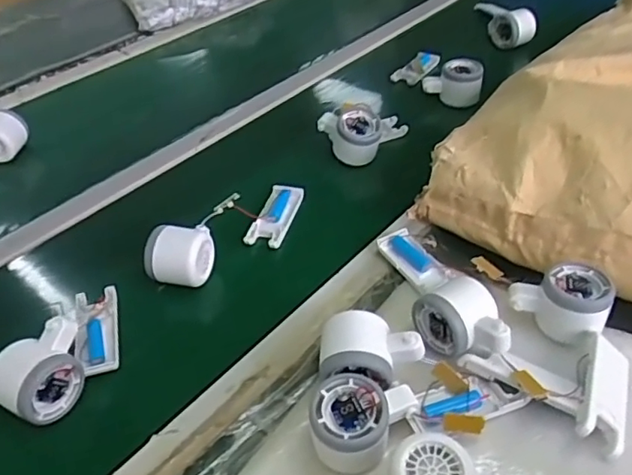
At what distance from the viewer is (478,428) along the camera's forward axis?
17.12 inches

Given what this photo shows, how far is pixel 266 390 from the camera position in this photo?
49.2 cm

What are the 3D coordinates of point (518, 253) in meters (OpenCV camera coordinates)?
(0.203, 0.016, 0.575)

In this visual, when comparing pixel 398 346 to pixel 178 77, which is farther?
pixel 178 77

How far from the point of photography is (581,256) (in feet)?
1.774

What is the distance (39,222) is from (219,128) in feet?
0.891

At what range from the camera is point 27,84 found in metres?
0.966

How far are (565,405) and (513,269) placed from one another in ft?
0.547

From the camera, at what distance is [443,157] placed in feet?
1.994

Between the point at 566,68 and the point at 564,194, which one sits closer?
the point at 564,194

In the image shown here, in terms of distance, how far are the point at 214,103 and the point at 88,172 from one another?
0.238 meters

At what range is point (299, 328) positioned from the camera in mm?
550

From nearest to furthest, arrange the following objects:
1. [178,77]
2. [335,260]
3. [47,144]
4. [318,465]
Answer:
[318,465] < [335,260] < [47,144] < [178,77]

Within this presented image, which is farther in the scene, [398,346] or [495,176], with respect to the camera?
[495,176]

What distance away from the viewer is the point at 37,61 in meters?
1.049

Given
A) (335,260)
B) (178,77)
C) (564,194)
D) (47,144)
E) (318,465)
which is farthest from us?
(178,77)

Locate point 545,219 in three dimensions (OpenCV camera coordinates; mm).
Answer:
(222, -17, 554)

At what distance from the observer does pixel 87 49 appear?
1.080 meters

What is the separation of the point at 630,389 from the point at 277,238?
0.366 metres

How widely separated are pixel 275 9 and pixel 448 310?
0.978 m

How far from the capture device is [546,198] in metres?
0.570

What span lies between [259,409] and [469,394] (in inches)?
6.76

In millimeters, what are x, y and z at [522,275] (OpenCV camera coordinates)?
(205, 38, 571)
